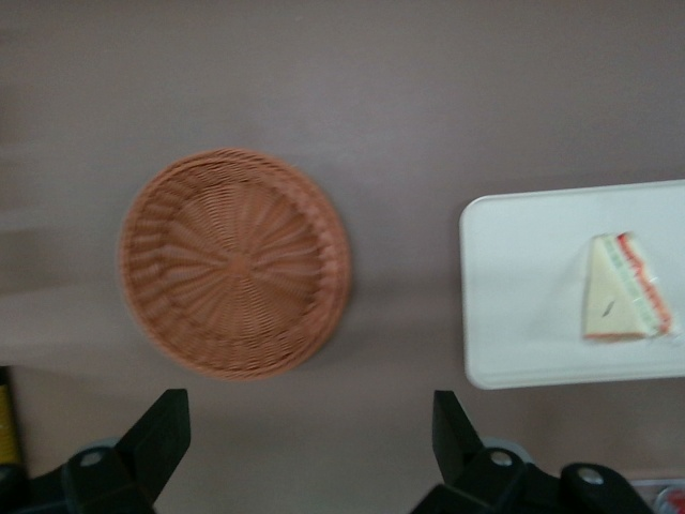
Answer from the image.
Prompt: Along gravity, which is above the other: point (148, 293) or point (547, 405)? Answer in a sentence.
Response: The one that's higher is point (148, 293).

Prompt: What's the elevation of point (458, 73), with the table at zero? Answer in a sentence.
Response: Point (458, 73) is 0 mm above the table.

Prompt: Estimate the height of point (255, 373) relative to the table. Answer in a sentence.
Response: Point (255, 373) is 54 mm above the table.

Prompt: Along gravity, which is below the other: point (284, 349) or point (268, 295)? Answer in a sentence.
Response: Of point (284, 349) and point (268, 295), point (268, 295) is lower.

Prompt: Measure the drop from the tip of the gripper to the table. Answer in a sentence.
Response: The fingertips are 406 mm off the table.

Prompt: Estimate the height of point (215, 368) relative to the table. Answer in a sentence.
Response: Point (215, 368) is 48 mm above the table.

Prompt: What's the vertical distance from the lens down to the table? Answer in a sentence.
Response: The lens's height over the table is 560 mm.

